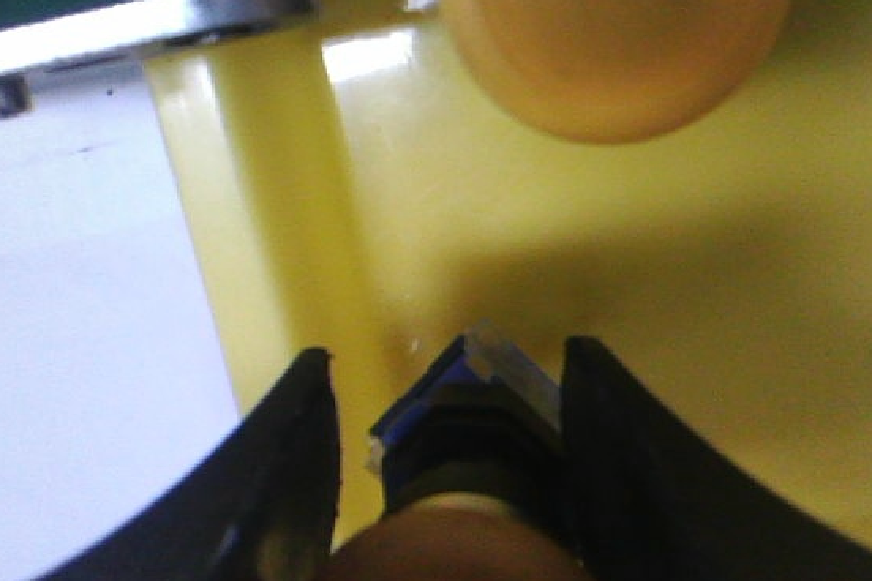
Operator: Estimate the left/right move needed to align the gripper with the yellow tray located at x=757, y=254. (in cm) Digits only. Count left as positive.
Robot: -6.4
Operator: How far away does the yellow tray located at x=757, y=254 sit from the point where this was shot (cm)? Digits only.
Robot: 16.8
